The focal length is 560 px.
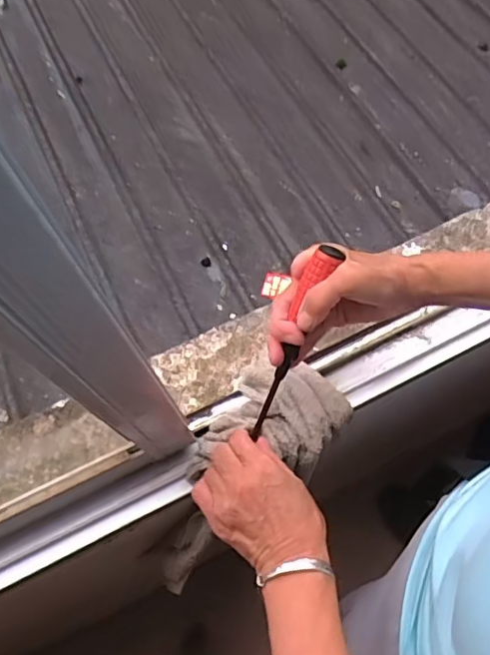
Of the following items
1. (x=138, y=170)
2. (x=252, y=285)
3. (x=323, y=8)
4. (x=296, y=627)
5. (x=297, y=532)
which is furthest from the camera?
(x=323, y=8)

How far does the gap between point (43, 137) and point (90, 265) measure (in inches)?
26.37

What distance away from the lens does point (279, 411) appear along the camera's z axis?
20.05 inches

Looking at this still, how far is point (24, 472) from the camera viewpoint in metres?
0.541

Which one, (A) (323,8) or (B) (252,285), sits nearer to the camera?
(B) (252,285)

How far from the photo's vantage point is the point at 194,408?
0.557 meters

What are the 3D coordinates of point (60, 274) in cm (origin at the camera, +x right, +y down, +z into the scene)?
(-66.0, -19.1, 208.3)

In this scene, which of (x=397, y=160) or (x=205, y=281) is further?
(x=397, y=160)

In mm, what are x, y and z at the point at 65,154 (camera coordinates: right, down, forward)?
(-730, -708, 2378)

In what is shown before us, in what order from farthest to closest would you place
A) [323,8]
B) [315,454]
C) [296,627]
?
[323,8], [315,454], [296,627]

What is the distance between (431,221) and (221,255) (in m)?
0.826

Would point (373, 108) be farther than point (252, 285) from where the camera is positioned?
Yes

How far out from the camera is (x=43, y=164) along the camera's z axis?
2287mm

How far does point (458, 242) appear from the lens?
0.617 metres

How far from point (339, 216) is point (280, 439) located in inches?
69.10

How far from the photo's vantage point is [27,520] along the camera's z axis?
0.518m

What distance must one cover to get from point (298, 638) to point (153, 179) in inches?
81.48

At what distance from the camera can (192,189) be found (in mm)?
2205

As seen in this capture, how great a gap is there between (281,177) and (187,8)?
1.017 m

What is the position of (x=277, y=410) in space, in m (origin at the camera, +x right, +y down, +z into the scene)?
(0.031, 0.076, 0.510)

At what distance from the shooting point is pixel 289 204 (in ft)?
7.132

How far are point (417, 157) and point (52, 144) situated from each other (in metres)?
1.500

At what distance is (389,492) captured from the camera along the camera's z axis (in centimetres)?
135.4
